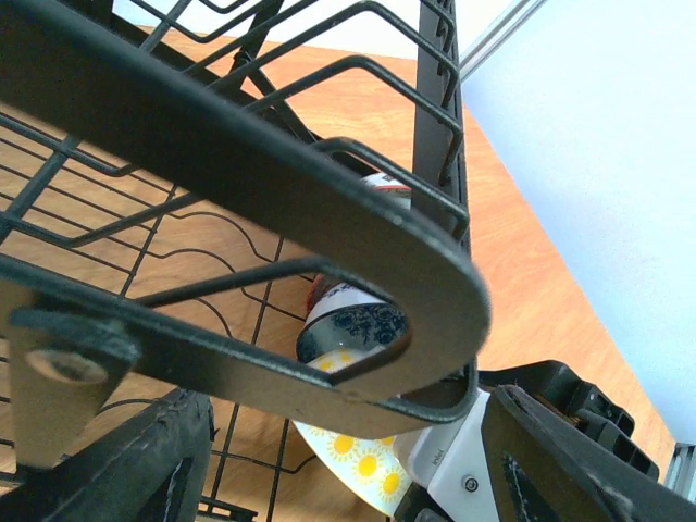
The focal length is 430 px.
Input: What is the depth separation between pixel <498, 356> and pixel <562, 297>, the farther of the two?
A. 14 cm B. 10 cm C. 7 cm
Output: A
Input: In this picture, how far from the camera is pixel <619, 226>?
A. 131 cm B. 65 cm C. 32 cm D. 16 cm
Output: B
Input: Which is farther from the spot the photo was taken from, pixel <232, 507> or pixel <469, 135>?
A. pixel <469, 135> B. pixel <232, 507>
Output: A
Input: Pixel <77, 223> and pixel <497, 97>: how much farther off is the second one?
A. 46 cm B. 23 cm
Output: A
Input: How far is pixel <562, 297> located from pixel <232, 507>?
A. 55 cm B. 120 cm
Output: A
